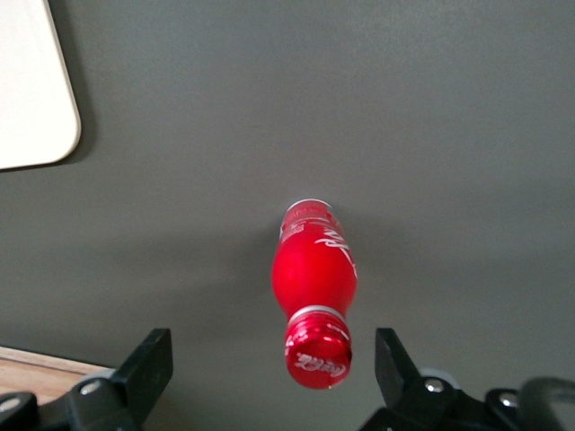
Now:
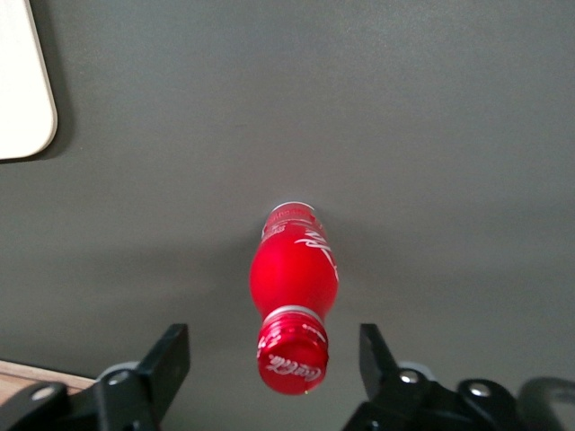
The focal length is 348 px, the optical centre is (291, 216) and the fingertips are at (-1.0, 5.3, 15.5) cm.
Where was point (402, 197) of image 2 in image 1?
[416, 192]
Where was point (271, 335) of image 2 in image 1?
[298, 335]
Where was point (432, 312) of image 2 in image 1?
[448, 305]
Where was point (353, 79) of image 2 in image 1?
[367, 76]
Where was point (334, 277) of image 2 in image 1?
[353, 275]
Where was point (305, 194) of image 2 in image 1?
[321, 191]
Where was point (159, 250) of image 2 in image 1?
[179, 245]
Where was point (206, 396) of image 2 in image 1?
[225, 386]
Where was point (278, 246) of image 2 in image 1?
[299, 246]
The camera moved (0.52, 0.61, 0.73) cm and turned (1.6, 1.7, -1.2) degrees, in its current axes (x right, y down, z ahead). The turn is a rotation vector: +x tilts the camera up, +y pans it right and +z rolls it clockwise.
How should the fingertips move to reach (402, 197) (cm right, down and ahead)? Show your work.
Same point in image 1: (416, 192)
Lens distortion: small
Corrected for the turn = (416, 192) rotated by (-1.6, -1.7, 1.2) degrees = (405, 204)
Shift in y = 204 - 197 = 7 px, too small to triangulate
Depth by eye ~ 30.1 cm
Right of the camera = (x - centre x) * depth / focal length = (402 - 291) * 30.1 / 348 = 9.6 cm
Down from the camera = (y - centre y) * depth / focal length = (197 - 216) * 30.1 / 348 = -1.6 cm
From the fingertips = (right, down, depth) - fingertips = (9.6, -1.6, 30.1) - (-1.0, 5.3, 15.5) = (10.6, -6.9, 14.6) cm
Between the fingers? no
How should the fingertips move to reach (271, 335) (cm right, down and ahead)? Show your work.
Same point in image 1: (298, 335)
Lens distortion: small
Corrected for the turn = (298, 335) rotated by (-1.6, -1.7, 1.2) degrees = (285, 346)
Shift in x = 285 - 271 = 14 px
Pixels from centre = 285 - 291 = -6 px
Depth = (focal length * move right - pixels from centre * move ahead) / shift = (348 * 0.52 - (-6) * 0.73) / 14 = (180.96 - (-4.38)) / 14 = 185.34 / 14 = 13.2 cm
Right of the camera = (x - centre x) * depth / focal length = (271 - 291) * 13.2 / 348 = -0.8 cm
Down from the camera = (y - centre y) * depth / focal length = (335 - 216) * 13.2 / 348 = 4.5 cm
From the fingertips = (right, down, depth) - fingertips = (-0.8, 4.5, 13.2) - (-1.0, 5.3, 15.5) = (0.2, -0.8, -2.3) cm
Between the fingers? maybe
